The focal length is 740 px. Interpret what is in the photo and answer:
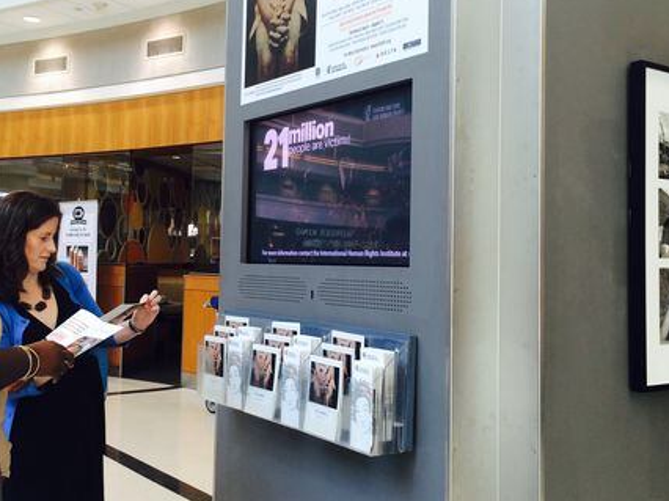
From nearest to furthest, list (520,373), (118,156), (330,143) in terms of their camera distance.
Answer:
(520,373) < (330,143) < (118,156)

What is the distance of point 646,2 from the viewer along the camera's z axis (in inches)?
61.3

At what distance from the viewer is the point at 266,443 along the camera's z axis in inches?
77.1

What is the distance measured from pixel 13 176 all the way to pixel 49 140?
2.88 feet

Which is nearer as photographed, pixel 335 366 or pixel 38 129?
pixel 335 366

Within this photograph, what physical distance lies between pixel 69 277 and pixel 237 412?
2.94 feet

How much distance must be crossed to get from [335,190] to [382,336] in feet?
1.28

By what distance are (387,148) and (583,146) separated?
0.41 m

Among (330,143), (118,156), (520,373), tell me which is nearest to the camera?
(520,373)

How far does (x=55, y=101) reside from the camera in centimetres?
858

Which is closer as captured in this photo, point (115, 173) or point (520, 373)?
point (520, 373)

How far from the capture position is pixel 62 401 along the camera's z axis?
90.3 inches

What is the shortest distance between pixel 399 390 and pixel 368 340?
12cm

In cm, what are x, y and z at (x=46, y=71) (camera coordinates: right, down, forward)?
(-344, -214, 870)

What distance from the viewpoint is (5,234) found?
2328 mm

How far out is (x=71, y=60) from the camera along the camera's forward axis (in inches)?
335

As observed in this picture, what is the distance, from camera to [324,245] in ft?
5.86

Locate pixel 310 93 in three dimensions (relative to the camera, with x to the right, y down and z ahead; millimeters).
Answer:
(-60, -383, 1792)

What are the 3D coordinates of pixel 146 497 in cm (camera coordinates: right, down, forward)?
(-97, 127, 386)

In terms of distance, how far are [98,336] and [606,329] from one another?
1203 millimetres

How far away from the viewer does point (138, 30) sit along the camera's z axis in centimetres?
800

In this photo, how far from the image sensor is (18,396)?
220 centimetres
